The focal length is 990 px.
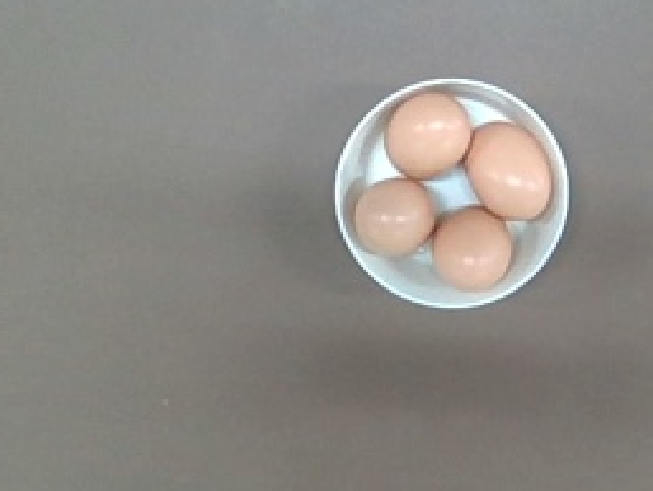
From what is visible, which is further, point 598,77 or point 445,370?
point 445,370

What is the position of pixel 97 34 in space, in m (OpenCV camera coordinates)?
(-0.124, -0.116, 0.552)

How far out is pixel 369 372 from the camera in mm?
577

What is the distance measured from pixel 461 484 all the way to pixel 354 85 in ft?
0.800

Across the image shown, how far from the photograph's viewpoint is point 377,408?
22.88 inches

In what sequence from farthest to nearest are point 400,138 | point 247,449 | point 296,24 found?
point 247,449
point 296,24
point 400,138

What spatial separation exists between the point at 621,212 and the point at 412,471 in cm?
19.7

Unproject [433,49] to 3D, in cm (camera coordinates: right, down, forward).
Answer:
(5.9, -10.6, 53.1)

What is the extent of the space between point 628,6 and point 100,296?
340 mm

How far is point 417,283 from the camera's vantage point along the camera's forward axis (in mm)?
520

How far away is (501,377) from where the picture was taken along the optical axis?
567 millimetres

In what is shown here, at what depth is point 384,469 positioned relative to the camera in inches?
23.20

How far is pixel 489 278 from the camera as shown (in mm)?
504

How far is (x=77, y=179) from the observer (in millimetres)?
572

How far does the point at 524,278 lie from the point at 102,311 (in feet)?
0.812

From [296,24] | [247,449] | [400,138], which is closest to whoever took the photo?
[400,138]

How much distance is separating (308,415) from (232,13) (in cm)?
23.5

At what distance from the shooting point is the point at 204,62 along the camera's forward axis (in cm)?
54.8

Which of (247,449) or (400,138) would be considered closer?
(400,138)

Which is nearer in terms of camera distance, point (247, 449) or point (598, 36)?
point (598, 36)

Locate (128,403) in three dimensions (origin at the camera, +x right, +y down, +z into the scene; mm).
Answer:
(-116, 94, 599)

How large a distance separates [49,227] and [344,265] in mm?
171

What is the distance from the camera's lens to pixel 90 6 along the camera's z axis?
55.0 cm
